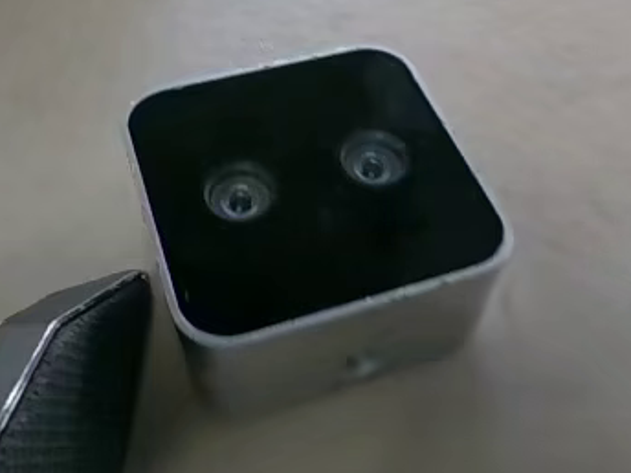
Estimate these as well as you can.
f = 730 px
[request] For the surface at (558, 358) and the surface at (11, 451), which is farther from the camera?
[reply] The surface at (558, 358) is deeper.
[request] What distance separates the surface at (386, 338) from the surface at (334, 87), in cm?
[reply] Just about 4.0 cm.
[request] Is the surface at (334, 87) out past 30 cm from the camera?
[reply] no
[request] Along the viewing direction, how far away is the surface at (386, 338), in cm?
[reply] Somewhere near 9.3 cm.
[request] From this vantage point, how far off is the surface at (342, 274), in cm?
[reply] About 9.2 cm from the camera.
[request] depth from camera for the surface at (340, 301)
In cm, please.
[reply] I'd say 8.9 cm.
